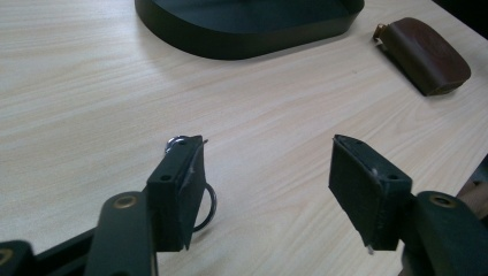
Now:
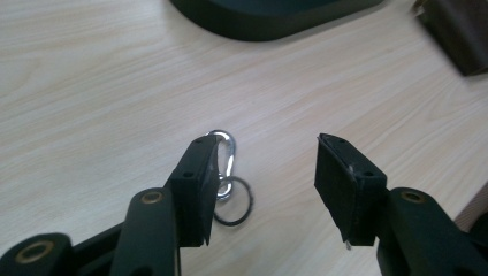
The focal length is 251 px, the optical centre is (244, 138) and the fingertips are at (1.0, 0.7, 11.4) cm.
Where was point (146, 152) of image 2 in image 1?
[105, 157]
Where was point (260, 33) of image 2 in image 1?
[230, 52]
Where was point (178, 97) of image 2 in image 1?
[145, 105]
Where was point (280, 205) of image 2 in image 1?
[248, 212]
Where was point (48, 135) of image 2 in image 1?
out of view
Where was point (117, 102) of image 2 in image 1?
[79, 109]
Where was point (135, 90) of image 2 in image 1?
[99, 98]
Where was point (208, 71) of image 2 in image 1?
[177, 84]
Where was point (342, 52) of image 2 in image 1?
[310, 71]
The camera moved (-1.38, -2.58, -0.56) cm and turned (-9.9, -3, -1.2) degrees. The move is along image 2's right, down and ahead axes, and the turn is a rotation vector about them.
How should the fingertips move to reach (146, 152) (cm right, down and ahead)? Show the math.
Same point in image 1: (105, 157)
Lens distortion: small
Corrected for the turn = (105, 157) rotated by (9.9, 3, 1.2) degrees = (121, 111)
Parallax in y = 111 − 152 = -41 px
Pixels from centre = 111 − 138 = -27 px
Depth = (focal length × move down − pixels from centre × move ahead) / parallax = (251 × (-2.58) − (-27) × (-0.56)) / (-41) = (-647.58 − 15.12) / (-41) = -662.7 / (-41) = 16.2 cm
Right of the camera = (x − centre x) × depth / focal length = (146 − 244) × 16.2 / 251 = -6.3 cm
Down from the camera = (y − centre y) × depth / focal length = (152 − 138) × 16.2 / 251 = 0.9 cm
Offset = (right, down, depth) − fingertips = (-6.3, 0.9, 16.2) − (1.0, 0.7, 11.4) = (-7.3, 0.2, 4.8) cm
If I closed now, would that point be between the fingertips? no
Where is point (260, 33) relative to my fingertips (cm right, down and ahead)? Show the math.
Same point in image 1: (230, 52)
Lens distortion: small
Corrected for the turn = (230, 52) rotated by (9.9, 3, 1.2) degrees = (245, 0)
Parallax in y = 0 − 33 = -33 px
Pixels from centre = 0 − 138 = -138 px
Depth = (focal length × move down − pixels from centre × move ahead) / parallax = (251 × (-2.58) − (-138) × (-0.56)) / (-33) = (-647.58 − 77.28) / (-33) = -724.86 / (-33) = 22.0 cm
Right of the camera = (x − centre x) × depth / focal length = (260 − 244) × 22.0 / 251 = 1.4 cm
Down from the camera = (y − centre y) × depth / focal length = (33 − 138) × 22.0 / 251 = -9.2 cm
Offset = (right, down, depth) − fingertips = (1.4, -9.2, 22.0) − (1.0, 0.7, 11.4) = (0.4, -9.9, 10.6) cm
If I closed now, would that point be between the fingertips? no
